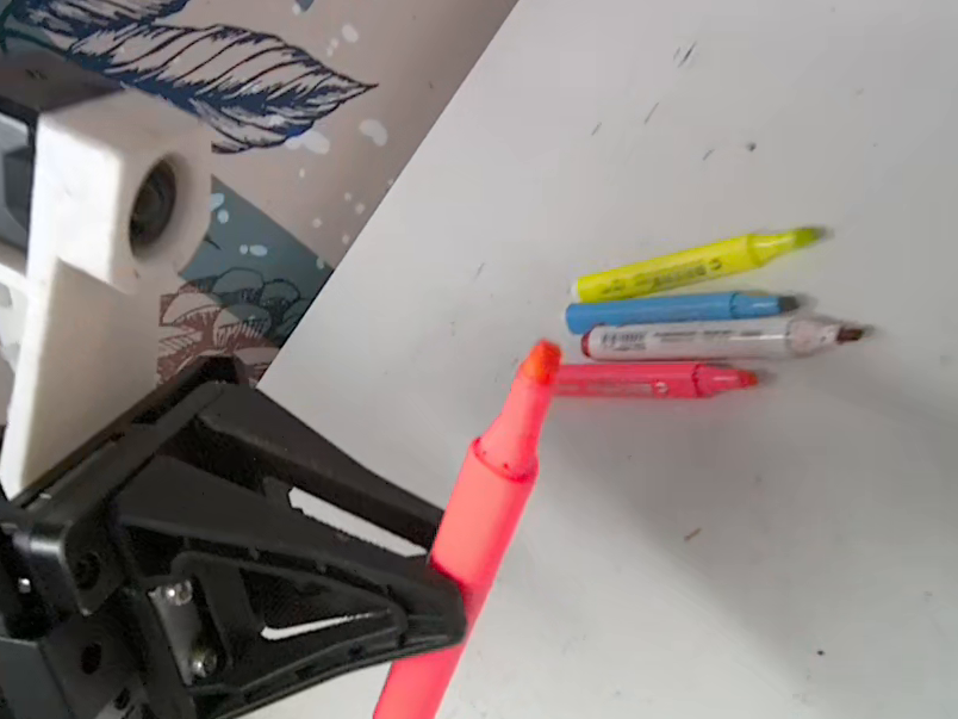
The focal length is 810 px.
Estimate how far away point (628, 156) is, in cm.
46.3
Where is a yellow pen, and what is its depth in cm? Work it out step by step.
Pixel: (744, 254)
Opposite edges: (577, 295), (824, 233)
Size in pixels = √((824 - 577)² + (295 - 233)²) = 255 px
Physical size ≈ 11.8 cm
Depth = focal length · physical size / size in pixels = 810 · 11.8 / 255 = 37.5 cm
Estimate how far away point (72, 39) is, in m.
0.604
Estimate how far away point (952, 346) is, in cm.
28.6
